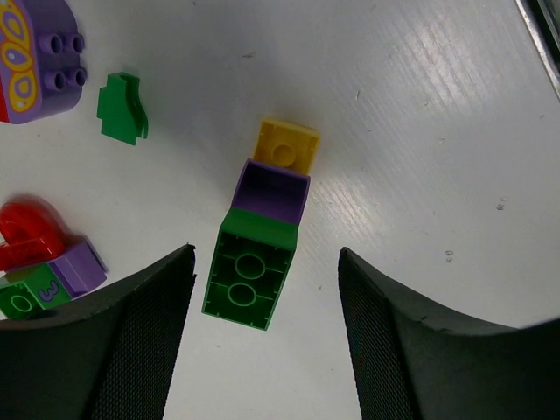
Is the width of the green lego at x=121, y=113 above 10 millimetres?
Yep
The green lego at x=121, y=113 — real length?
Roughly 35 millimetres
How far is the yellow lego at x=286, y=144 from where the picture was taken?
Roughly 178 millimetres
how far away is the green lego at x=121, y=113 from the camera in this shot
Roughly 178 millimetres
